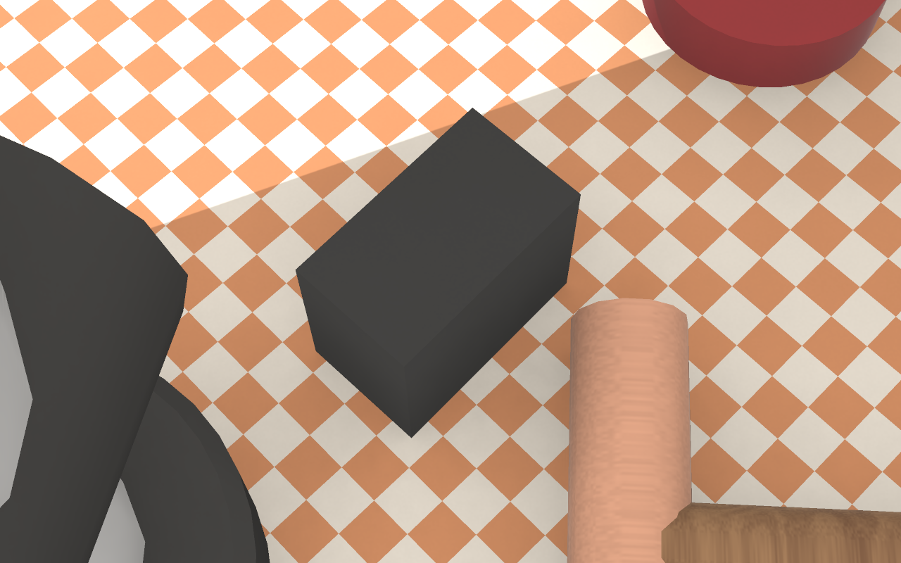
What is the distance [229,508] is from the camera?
0.938 ft

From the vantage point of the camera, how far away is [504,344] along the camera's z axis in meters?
0.34

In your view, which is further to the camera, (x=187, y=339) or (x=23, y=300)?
(x=187, y=339)

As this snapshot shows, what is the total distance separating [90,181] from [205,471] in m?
0.10

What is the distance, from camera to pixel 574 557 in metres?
0.30

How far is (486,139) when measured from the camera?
30.9 cm

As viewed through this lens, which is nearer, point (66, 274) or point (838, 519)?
point (66, 274)

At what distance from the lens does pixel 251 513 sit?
0.29m

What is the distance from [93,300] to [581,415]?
0.14 meters

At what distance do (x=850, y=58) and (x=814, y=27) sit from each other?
0.02 meters

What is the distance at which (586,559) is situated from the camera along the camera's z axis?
29.4 centimetres

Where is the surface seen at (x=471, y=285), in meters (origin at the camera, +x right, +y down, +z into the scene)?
(0.004, 0.001, 0.294)

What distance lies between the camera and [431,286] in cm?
29.4

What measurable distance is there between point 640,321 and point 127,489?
11.5 centimetres

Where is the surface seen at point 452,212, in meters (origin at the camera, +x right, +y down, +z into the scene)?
(0.001, -0.015, 0.301)

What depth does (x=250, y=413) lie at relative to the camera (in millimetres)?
331

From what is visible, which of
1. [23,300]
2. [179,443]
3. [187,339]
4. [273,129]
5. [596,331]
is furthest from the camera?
[273,129]

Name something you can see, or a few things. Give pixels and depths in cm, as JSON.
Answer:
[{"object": "block", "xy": [440, 270], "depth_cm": 29.6}]
